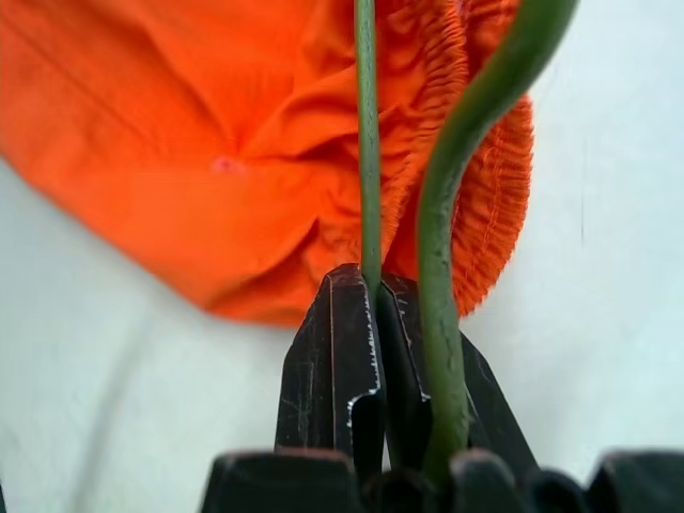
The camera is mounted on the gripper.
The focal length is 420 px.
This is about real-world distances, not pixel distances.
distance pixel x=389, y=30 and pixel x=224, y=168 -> Approx. 77 mm
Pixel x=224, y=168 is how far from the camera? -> Approx. 151 mm
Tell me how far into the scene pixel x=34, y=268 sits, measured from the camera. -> Approx. 154 mm
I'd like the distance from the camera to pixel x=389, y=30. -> Approx. 99 mm
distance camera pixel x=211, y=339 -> Approx. 159 mm
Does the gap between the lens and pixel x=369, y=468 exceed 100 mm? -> No
